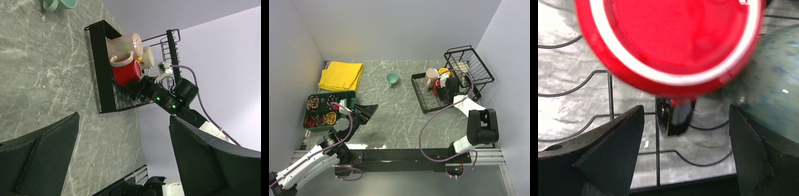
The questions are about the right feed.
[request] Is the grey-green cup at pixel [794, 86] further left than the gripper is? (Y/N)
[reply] N
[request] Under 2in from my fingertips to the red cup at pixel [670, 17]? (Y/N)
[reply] N
